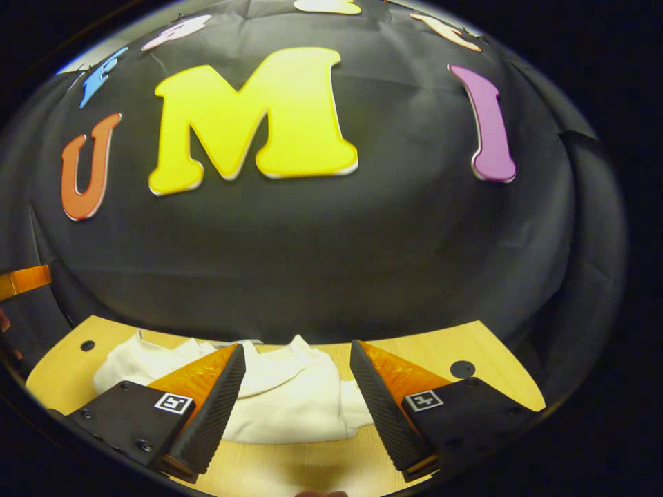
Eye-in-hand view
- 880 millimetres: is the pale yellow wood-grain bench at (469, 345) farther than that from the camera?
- No.
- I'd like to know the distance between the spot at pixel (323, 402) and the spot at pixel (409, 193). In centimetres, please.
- Around 39.0 centimetres.
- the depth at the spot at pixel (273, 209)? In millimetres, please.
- Around 333 millimetres.
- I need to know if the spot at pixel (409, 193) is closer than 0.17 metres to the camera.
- No.
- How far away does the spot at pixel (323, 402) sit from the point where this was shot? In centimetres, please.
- Around 25.3 centimetres.
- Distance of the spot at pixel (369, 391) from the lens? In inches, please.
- Around 3.7 inches.
